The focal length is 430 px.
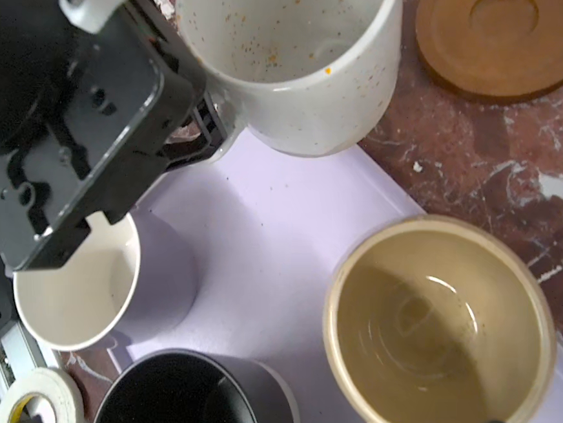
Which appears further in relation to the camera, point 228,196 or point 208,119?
point 228,196

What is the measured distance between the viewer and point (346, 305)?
205 millimetres

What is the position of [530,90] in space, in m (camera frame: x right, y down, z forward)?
(0.152, -0.070, 0.275)

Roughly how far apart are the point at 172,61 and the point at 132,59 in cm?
1.3

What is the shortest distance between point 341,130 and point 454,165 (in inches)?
4.92

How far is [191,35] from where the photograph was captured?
6.83 inches

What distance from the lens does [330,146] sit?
0.207 m

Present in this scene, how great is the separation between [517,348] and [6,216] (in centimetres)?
19.9

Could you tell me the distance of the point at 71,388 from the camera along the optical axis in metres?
0.318

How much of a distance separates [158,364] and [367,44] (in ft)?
0.532

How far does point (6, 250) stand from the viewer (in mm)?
111

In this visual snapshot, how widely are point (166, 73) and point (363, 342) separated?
6.50 inches

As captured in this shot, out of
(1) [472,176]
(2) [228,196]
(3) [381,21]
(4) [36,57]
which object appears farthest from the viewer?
(2) [228,196]

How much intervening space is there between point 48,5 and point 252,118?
0.102 meters

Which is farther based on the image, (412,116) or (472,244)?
(412,116)

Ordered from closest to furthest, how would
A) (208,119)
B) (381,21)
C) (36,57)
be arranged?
(36,57), (381,21), (208,119)

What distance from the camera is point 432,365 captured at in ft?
0.834

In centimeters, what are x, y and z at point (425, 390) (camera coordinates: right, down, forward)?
(7.1, 8.3, 22.7)

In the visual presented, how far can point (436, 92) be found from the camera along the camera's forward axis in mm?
302

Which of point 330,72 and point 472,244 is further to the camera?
point 472,244

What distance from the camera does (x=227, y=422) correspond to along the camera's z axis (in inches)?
11.06

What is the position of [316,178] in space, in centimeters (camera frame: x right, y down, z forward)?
(2.3, -2.2, 30.8)

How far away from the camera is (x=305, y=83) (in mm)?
156
